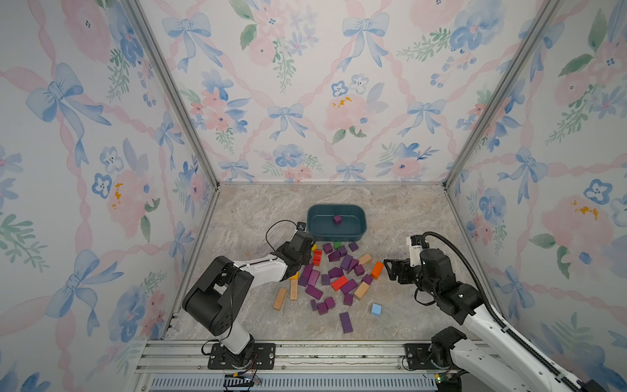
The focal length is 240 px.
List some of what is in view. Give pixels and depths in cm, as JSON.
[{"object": "red rectangular brick", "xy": [337, 285], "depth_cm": 89.9}, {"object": "purple cube", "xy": [322, 308], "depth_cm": 83.9}, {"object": "purple brick beside red", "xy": [347, 288], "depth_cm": 89.5}, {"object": "natural wood brick", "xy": [366, 258], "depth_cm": 96.3}, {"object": "purple cube front cluster", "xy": [330, 302], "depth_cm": 84.3}, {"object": "natural wood brick", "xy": [362, 289], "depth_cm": 87.4}]
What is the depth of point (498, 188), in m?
0.93
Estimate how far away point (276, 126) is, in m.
1.02
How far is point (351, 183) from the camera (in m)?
1.25
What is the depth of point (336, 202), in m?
1.16
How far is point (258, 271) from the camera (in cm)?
53.6
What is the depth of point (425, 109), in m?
0.97
